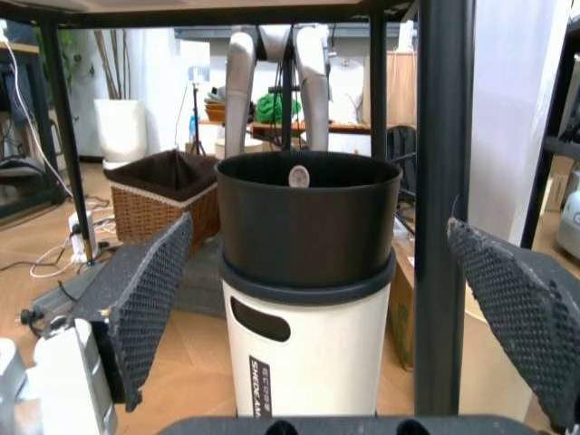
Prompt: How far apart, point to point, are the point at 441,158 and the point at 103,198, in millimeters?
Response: Roughly 2388 mm

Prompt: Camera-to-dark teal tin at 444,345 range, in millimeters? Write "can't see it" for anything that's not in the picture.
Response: can't see it

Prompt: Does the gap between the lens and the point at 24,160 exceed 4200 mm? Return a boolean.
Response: False

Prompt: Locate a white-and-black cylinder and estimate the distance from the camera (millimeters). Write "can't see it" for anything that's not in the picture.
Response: 304,300, 277 mm

